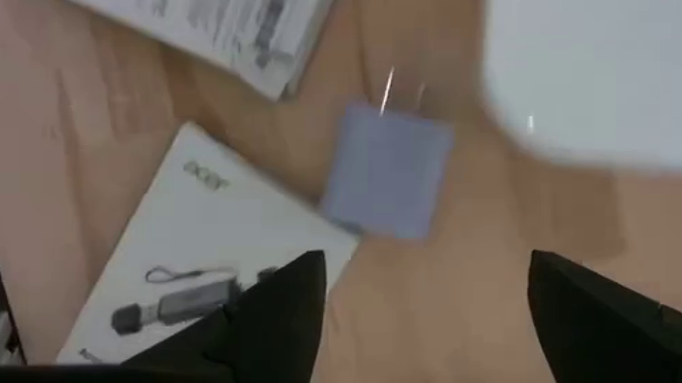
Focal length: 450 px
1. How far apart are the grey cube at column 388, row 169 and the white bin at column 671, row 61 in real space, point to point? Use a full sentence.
The direct distance between the grey cube at column 388, row 169 and the white bin at column 671, row 61 works out to 12.1 cm.
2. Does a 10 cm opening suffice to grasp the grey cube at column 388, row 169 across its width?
yes
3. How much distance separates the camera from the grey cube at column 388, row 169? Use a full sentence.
The distance between the lens and the grey cube at column 388, row 169 is 18.6 cm.
